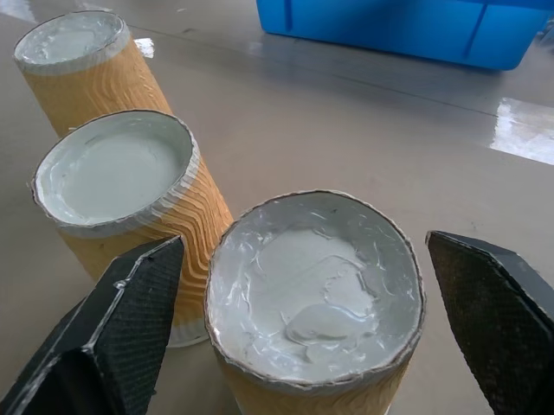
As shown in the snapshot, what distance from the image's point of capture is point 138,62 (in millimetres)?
172

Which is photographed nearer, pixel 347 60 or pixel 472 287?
pixel 472 287

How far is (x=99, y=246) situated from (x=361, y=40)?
0.855ft

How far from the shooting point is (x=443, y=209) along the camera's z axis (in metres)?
0.186

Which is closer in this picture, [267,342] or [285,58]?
[267,342]

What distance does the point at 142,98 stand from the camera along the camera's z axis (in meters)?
0.175

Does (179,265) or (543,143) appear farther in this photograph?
(543,143)

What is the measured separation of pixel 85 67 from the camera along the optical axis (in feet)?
0.499

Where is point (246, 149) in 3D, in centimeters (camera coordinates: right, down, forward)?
(-1.7, -3.8, 22.5)

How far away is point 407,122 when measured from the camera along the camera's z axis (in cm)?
23.1

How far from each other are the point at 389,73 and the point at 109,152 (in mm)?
225

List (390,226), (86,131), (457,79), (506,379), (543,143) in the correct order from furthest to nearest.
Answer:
(457,79) → (543,143) → (86,131) → (390,226) → (506,379)

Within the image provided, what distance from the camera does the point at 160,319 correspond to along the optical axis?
0.083m

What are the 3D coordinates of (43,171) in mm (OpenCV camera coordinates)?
(-75, -12, 110)

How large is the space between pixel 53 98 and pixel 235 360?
0.508ft

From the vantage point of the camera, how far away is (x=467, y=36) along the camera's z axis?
9.34 inches

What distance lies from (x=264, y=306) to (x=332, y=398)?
2.5 centimetres

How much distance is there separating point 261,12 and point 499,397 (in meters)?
0.311

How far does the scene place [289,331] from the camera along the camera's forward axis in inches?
3.09

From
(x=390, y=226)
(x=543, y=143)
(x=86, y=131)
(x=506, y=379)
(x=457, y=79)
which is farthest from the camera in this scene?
(x=457, y=79)

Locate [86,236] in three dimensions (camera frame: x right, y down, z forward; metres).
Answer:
(-0.054, 0.009, 0.100)

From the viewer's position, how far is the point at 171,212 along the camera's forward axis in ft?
0.340
